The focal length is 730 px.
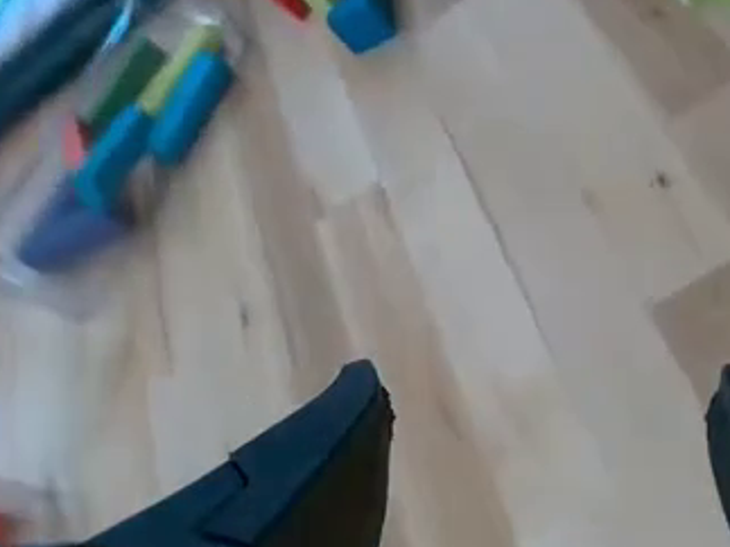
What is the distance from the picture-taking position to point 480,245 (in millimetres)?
341

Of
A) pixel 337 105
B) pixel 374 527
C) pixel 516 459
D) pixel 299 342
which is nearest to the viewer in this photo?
pixel 374 527

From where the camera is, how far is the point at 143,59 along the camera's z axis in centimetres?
54.9

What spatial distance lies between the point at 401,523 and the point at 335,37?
0.303 m

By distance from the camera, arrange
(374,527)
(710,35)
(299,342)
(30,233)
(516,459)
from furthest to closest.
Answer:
(30,233) > (299,342) > (710,35) > (516,459) > (374,527)

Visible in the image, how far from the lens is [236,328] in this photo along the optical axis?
41.5cm

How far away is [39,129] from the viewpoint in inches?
25.37

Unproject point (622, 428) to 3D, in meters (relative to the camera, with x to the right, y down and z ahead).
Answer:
(0.099, 0.059, 0.269)

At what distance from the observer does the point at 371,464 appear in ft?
0.305

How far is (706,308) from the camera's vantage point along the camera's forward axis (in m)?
0.267

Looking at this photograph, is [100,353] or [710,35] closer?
[710,35]

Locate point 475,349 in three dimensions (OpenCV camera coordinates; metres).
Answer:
(0.050, 0.034, 0.321)

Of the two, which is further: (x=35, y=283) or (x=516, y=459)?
(x=35, y=283)

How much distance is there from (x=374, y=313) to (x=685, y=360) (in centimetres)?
15.3

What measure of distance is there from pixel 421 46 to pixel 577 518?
0.274m

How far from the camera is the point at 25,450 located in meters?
0.479

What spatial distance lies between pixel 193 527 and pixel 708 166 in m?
0.283

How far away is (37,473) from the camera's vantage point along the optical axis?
46.3 cm

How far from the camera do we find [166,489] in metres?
0.397

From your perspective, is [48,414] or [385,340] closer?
[385,340]

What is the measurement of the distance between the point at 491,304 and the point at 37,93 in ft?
1.613

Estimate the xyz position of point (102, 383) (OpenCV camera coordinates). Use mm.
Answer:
(-153, 65, 464)

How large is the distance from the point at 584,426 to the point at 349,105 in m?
0.243
